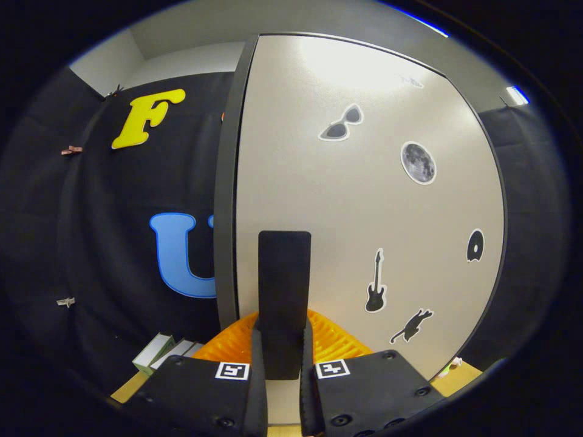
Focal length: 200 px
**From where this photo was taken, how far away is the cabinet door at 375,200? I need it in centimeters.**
15.3 cm

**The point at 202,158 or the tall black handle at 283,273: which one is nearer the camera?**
the tall black handle at 283,273

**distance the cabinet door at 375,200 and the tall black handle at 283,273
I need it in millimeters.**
101 mm

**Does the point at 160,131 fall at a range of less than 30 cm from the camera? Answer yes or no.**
no

